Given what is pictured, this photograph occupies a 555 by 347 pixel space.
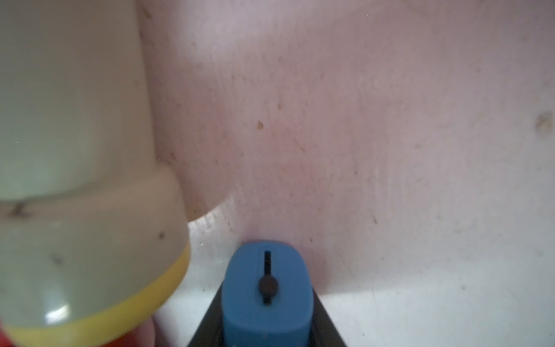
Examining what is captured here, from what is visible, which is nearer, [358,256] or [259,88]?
[259,88]

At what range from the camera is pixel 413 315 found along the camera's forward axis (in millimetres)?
102

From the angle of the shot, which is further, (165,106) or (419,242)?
(419,242)

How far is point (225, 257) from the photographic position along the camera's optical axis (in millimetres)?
89

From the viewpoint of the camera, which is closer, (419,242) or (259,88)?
(259,88)

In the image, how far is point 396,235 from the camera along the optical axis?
85mm

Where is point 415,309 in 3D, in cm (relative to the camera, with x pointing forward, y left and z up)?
(10.1, -6.6, -6.1)

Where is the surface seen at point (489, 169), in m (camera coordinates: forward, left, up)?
(0.075, -0.074, 0.001)

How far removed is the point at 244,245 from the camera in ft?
0.27

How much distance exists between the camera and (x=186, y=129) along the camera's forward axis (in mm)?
67

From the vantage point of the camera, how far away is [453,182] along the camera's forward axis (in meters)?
0.08

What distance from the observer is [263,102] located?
0.07 meters

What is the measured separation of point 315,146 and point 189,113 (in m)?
0.04

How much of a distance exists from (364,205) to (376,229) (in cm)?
1.2

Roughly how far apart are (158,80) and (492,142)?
4.34 inches

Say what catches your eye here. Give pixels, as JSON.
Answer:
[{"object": "pale green flashlight", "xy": [63, 135]}, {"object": "blue flashlight", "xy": [266, 295]}]

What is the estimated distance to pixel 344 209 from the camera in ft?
0.27

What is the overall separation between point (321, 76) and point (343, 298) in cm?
9.3
